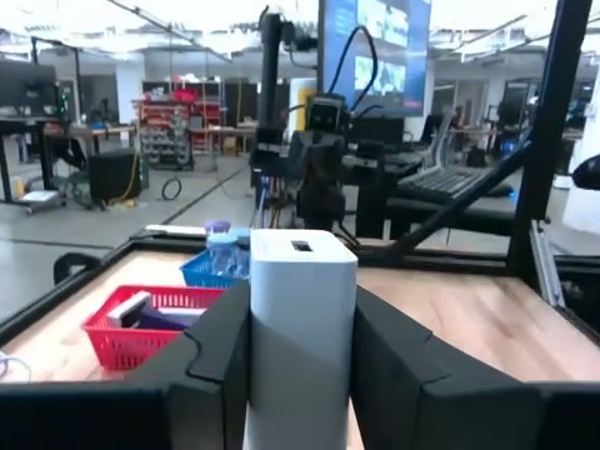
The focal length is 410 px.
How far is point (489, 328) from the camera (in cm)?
52.0
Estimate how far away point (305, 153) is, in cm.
52.8
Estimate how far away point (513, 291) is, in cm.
62.3
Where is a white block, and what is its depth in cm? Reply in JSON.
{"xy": [300, 311], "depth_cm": 8.4}
